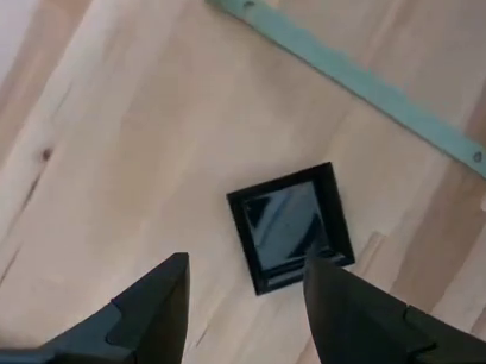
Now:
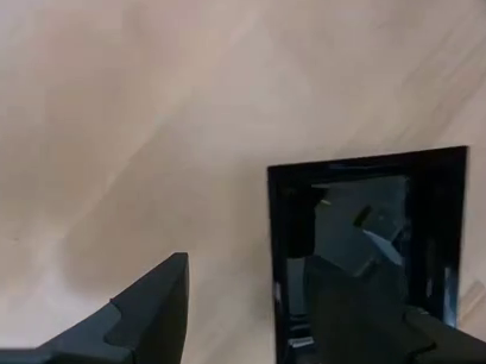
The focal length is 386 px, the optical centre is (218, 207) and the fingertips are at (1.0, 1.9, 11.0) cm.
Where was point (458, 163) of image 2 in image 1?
[332, 169]
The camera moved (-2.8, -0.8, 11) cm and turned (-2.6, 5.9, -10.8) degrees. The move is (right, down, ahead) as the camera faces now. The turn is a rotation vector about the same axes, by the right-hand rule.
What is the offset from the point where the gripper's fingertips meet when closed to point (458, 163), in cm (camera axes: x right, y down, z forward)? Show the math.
In image 1: (332, 169)
Lens distortion: small
Corrected for the turn = (332, 169) rotated by (2.6, -5.9, 10.8) degrees = (297, 170)
Shift in x = 297 - 458 = -161 px
Pixels from centre = 297 - 218 = 79 px
Depth = (focal length × move right - pixels from centre × move ahead) / shift = (386 × (-2.8) - 79 × 11) / (-161) = (-1080.8 - 869) / (-161) = -1949.8 / (-161) = 12.1 cm
Right of the camera = (x - centre x) × depth / focal length = (458 - 218) × 12.1 / 386 = 7.5 cm
Down from the camera = (y - centre y) × depth / focal length = (163 - 207) × 12.1 / 386 = -1.4 cm
Offset = (right, down, depth) - fingertips = (7.5, -1.4, 12.1) - (1.0, 1.9, 11.0) = (6.5, -3.3, 1.1) cm
Between the fingers? no
